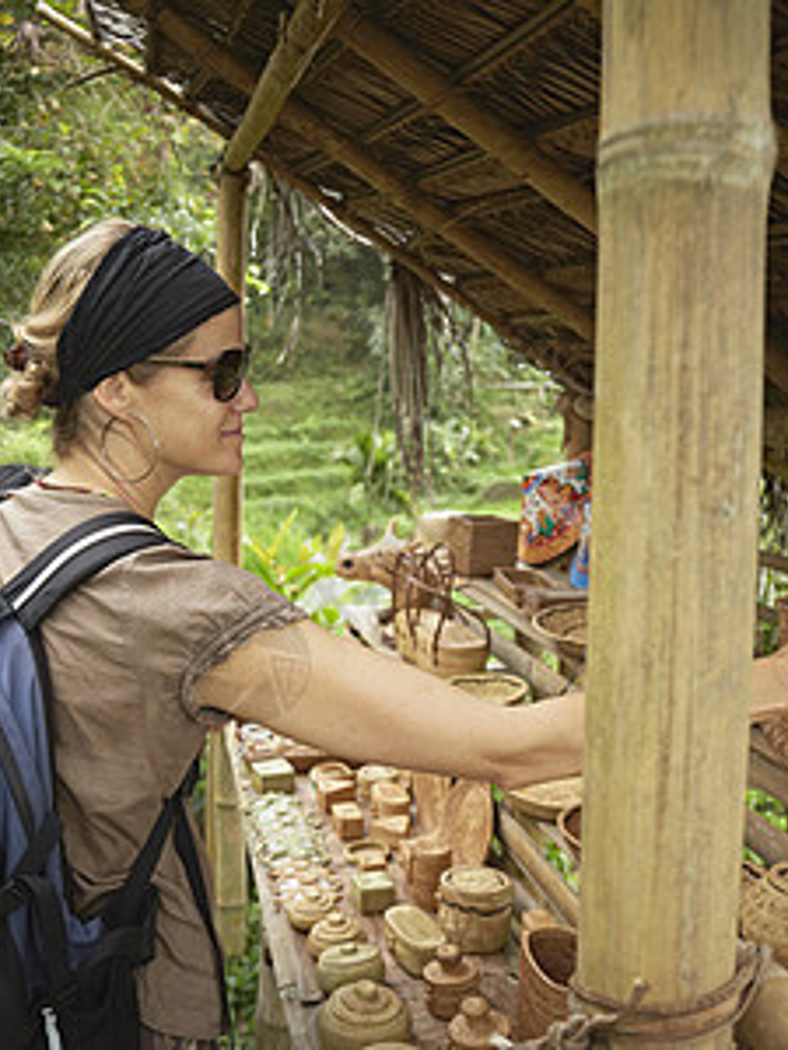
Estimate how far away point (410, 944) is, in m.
2.828
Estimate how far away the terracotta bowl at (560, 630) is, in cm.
335.5
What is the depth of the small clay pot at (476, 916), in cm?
273.2
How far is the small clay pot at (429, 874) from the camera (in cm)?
308.2
